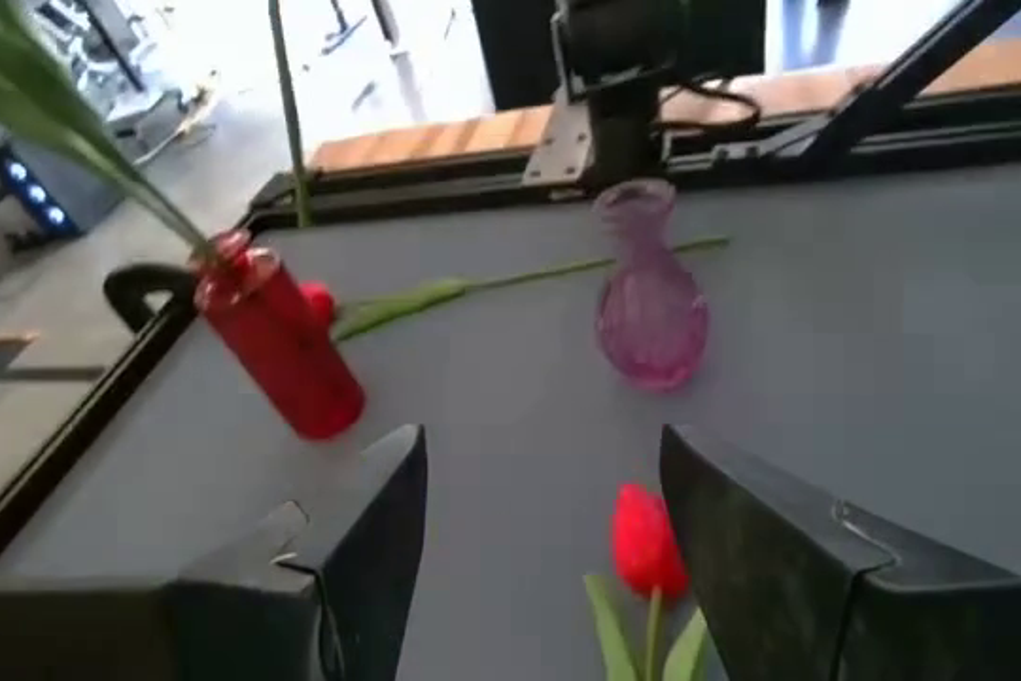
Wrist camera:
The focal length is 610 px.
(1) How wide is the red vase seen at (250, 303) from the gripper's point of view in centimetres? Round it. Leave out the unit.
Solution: 5
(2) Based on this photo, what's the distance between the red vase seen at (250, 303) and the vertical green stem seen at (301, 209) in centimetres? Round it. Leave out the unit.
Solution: 29
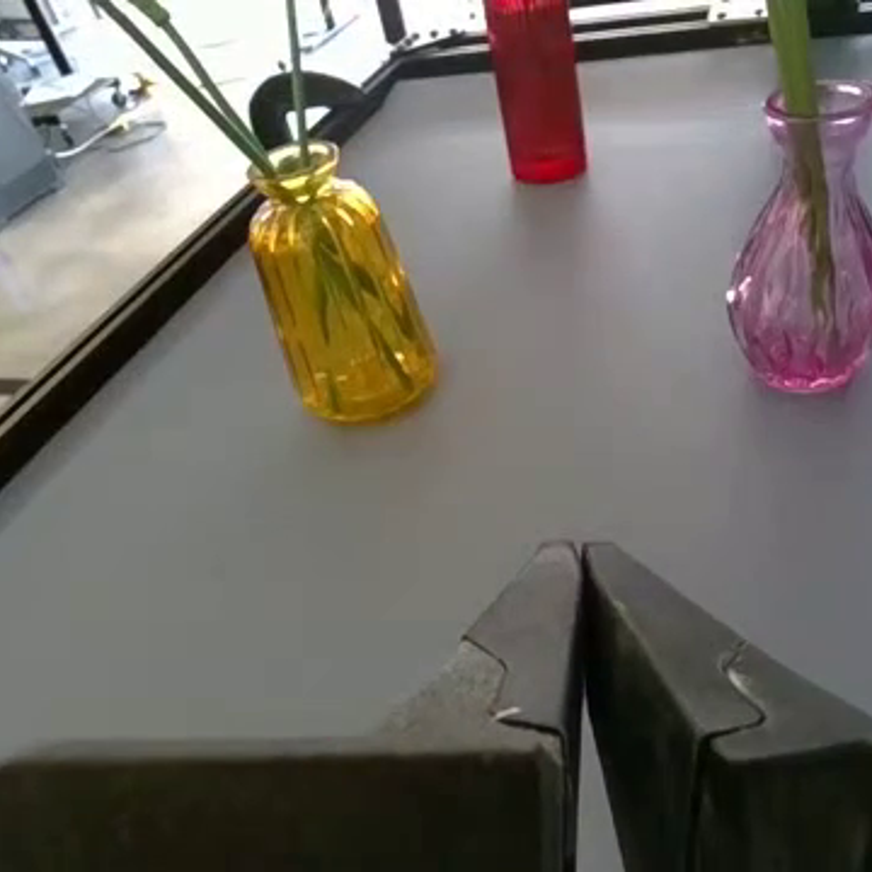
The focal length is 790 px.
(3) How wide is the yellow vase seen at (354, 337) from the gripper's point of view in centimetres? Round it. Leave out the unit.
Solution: 6
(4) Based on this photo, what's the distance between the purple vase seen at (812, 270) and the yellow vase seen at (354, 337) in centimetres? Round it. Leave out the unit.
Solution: 18
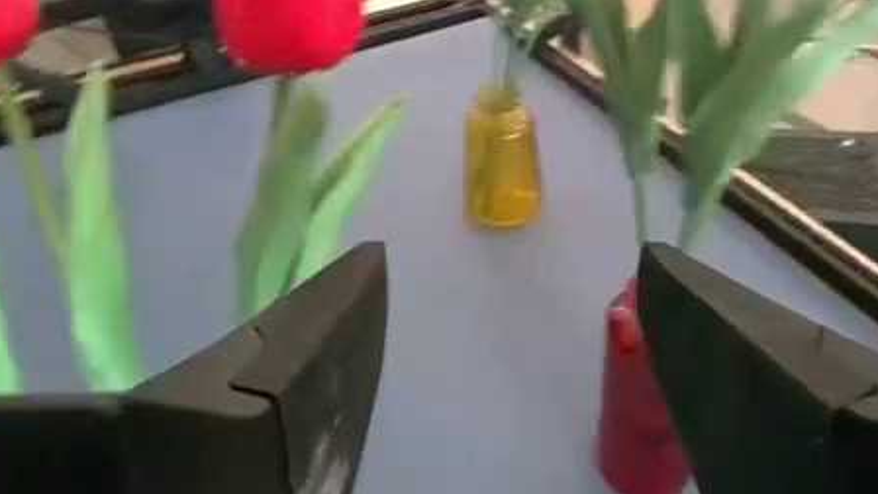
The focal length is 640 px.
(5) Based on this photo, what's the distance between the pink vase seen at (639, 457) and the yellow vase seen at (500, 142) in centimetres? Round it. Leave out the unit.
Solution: 25
